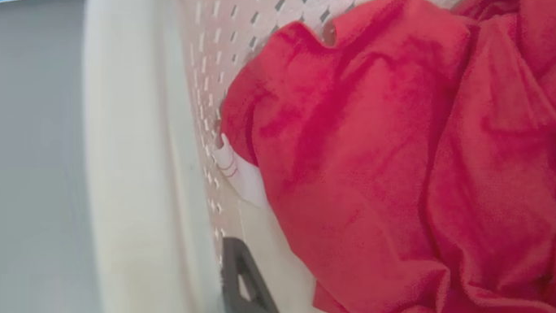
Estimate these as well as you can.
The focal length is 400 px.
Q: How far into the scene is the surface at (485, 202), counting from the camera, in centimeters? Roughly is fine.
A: 17 centimeters
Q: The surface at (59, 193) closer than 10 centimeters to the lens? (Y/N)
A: N
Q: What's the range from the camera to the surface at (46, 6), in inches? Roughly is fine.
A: 8 inches
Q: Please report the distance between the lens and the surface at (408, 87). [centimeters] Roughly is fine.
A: 19 centimeters
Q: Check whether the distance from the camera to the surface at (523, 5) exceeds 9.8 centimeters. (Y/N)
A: Y
